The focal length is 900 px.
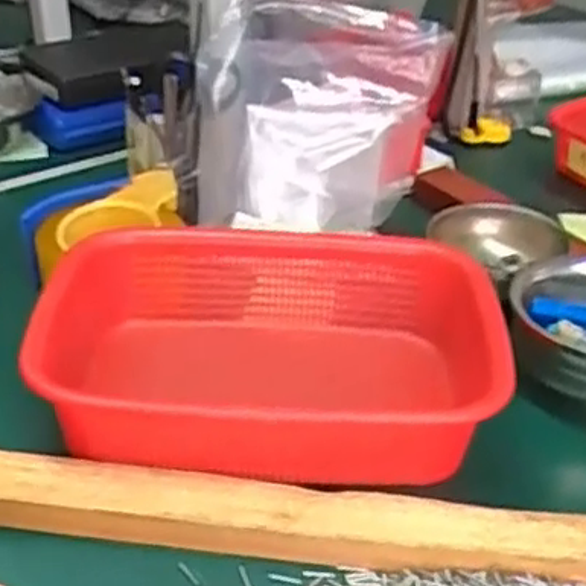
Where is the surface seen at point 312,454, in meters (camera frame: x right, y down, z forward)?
(0.012, 0.093, 0.514)

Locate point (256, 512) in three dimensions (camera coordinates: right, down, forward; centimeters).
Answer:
(-2.0, 12.2, 49.0)

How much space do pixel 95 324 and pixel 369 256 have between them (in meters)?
0.20

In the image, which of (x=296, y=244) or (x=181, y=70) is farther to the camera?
(x=181, y=70)

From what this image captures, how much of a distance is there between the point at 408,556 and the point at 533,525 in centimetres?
7.3

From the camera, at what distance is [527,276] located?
0.66 meters

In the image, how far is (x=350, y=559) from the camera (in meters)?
0.48

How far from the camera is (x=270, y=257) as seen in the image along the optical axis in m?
0.66

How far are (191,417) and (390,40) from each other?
0.36m

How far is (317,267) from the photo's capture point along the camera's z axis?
26.26 inches

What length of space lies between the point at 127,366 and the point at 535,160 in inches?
21.71

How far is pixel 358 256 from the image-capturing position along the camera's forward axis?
65.9 centimetres

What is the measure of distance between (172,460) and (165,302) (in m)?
0.18

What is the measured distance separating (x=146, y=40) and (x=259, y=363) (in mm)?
509

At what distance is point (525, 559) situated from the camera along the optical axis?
1.549 feet

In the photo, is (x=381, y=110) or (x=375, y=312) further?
(x=381, y=110)

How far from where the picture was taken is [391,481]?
1.754 feet

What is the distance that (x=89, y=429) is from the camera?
507 mm

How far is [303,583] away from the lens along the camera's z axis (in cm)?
47.1

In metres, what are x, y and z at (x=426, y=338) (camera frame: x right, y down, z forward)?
(0.095, 0.034, 0.648)
